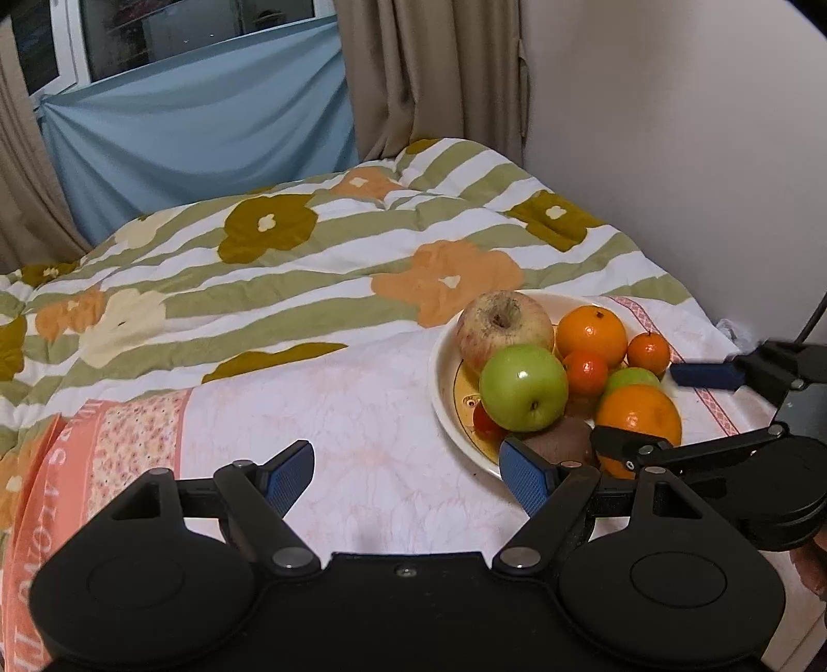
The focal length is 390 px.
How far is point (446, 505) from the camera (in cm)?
24.0
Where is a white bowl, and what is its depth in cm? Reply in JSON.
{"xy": [443, 365], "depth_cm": 29.3}
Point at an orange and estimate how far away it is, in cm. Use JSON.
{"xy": [641, 409], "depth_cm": 19.2}
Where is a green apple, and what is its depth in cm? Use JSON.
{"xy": [523, 383], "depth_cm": 20.9}
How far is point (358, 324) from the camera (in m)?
0.630
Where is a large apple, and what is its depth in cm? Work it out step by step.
Pixel: (498, 320)
Edges: (456, 341), (546, 313)
Apparent span = sqrt((546 - 456)^2 + (341 - 313)^2) = 94 px
True span ≈ 7.0 cm
Distance from the camera = focal length * true span / apparent span = 390 * 7.0 / 94 = 29.0 cm
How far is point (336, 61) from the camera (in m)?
1.042
